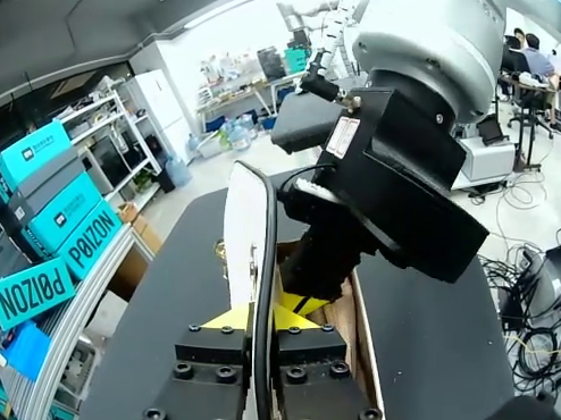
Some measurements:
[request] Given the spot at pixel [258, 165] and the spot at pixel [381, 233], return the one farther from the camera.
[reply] the spot at pixel [258, 165]
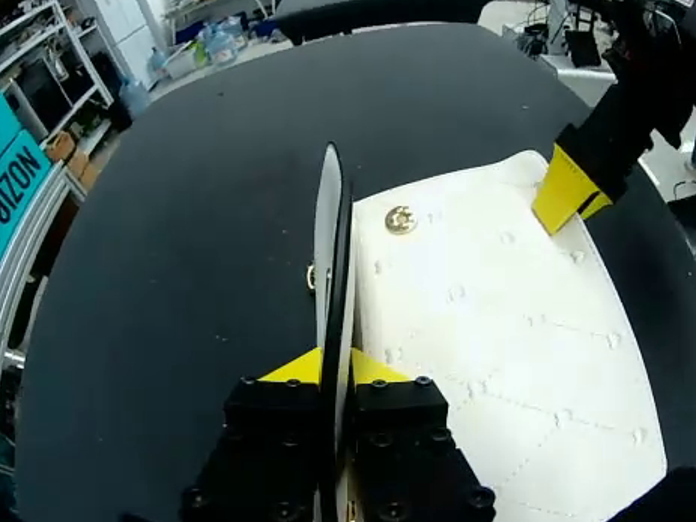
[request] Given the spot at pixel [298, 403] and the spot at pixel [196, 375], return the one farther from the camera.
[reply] the spot at pixel [196, 375]
